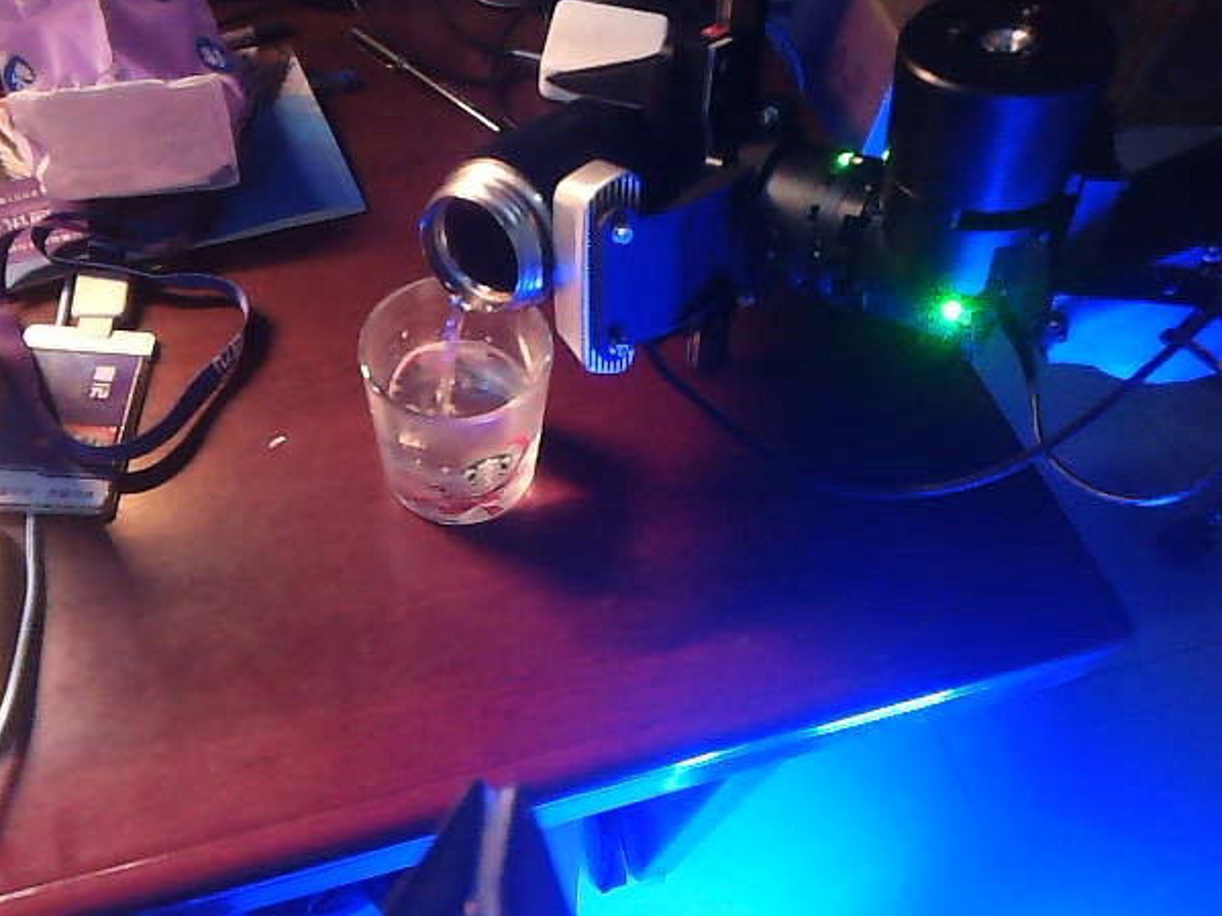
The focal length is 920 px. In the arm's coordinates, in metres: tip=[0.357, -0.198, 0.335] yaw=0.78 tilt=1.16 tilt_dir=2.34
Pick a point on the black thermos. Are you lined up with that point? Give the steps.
Black thermos: pixel (519, 213)
Spot straight below the gripper: below the image
Error right in the image ≈ -0.015 m
Error up in the image ≈ 0.224 m
Image right, in the arm's axes = (cos(yaw), sin(yaw)) = (cos(0.78), sin(0.78)) = (0.711, 0.703)
Image up, in the arm's axes = (-sin(yaw), cos(yaw)) = (-0.703, 0.711)
Move = error right * image right + error up * image up = -0.015 * (0.711, 0.703) + 0.224 * (-0.703, 0.711) = (-0.168, 0.149) m
Target = tip + move = (0.357, -0.198) + (-0.168, 0.149) = (0.189, -0.049) m
Length of the move = sqrt((-0.168)^2 + 0.149^2) = 0.225 m
Lined up (within 0.02 m)? 0.225 >= 0.02, so no
